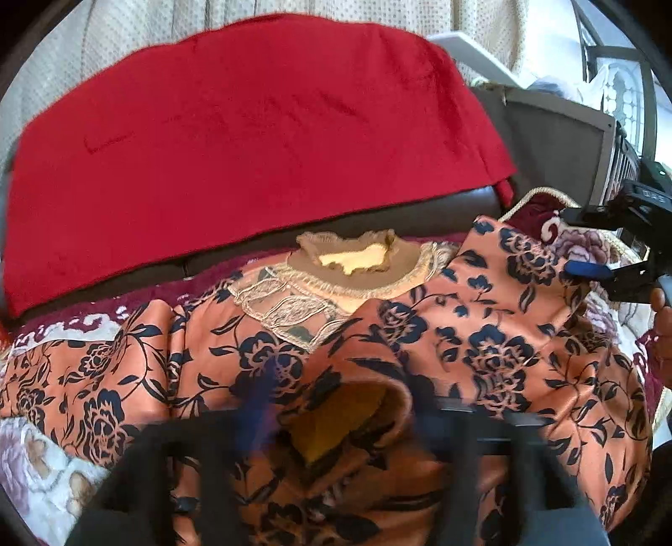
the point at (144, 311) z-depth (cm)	19.8
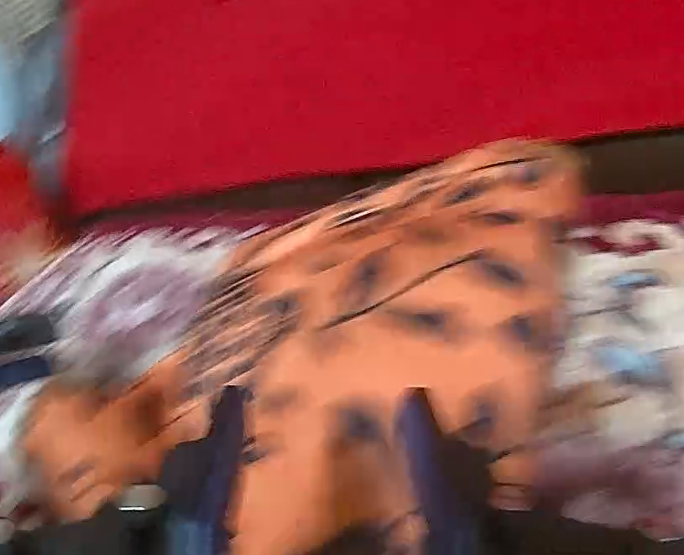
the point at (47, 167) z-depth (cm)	85.1
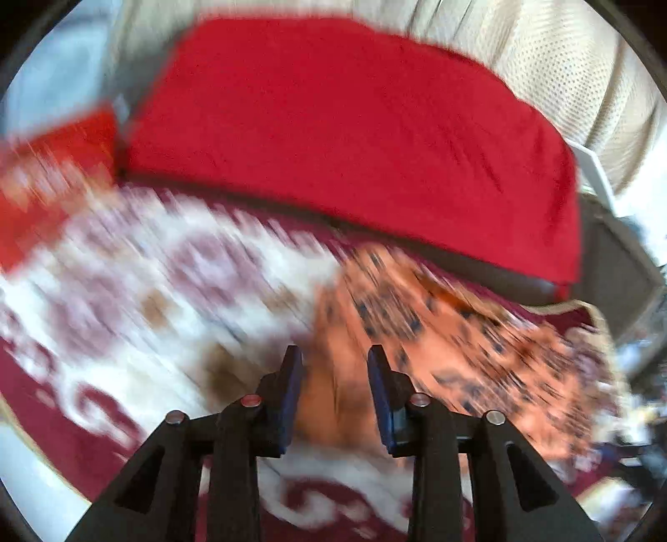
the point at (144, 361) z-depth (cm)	19.6
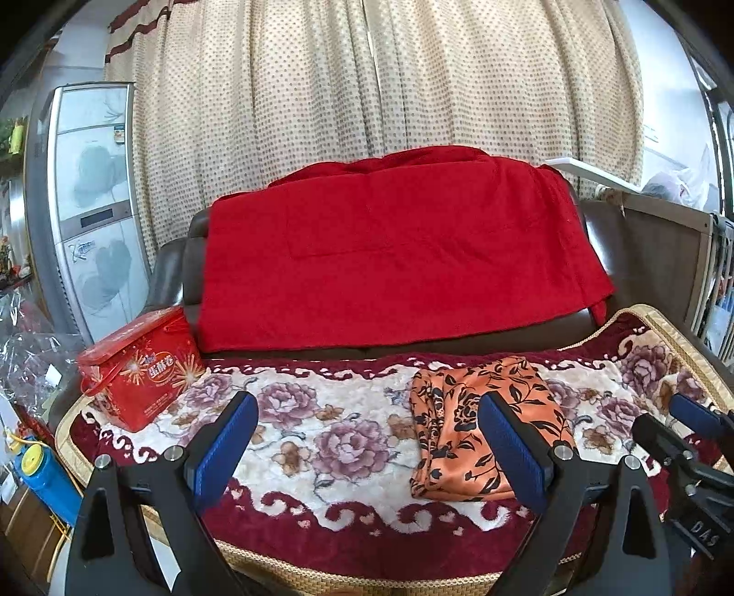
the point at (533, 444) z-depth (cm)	7.4
